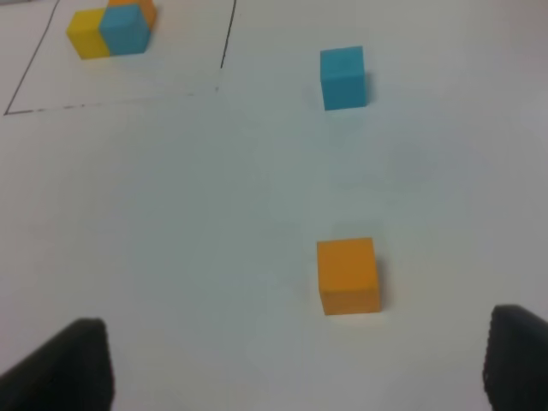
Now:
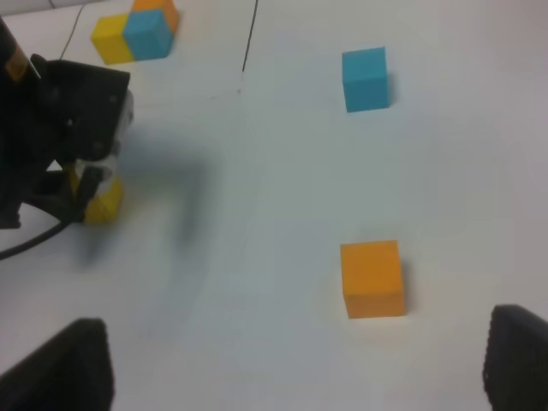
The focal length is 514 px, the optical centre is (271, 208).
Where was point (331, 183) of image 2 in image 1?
[309, 181]
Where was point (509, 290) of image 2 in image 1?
[482, 287]
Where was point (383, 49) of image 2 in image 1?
[361, 48]
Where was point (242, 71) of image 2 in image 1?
[220, 68]
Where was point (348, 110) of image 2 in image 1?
[326, 109]
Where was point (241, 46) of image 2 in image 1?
[219, 43]
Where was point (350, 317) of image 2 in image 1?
[326, 313]
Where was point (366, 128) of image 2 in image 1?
[343, 126]
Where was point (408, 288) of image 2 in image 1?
[383, 285]
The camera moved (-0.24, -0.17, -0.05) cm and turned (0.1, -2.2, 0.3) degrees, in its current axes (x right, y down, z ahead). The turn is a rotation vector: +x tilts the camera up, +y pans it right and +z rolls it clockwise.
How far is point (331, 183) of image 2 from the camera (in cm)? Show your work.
Match in image 1: (309, 181)
Lens distortion: small
Without the rotation = (309, 181) rotated by (-0.1, 2.2, -0.3) degrees = (329, 182)
Disparity in x = 329 − 331 = -2 px, too small to triangulate
Depth by eye ≈ 45.3 cm
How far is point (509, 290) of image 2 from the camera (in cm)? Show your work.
Match in image 1: (482, 287)
Lens distortion: small
Without the rotation = (482, 287) rotated by (-0.1, 2.2, -0.3) degrees = (506, 288)
Disparity in x = 506 − 509 = -3 px, too small to triangulate
Depth by eye ≈ 35.9 cm
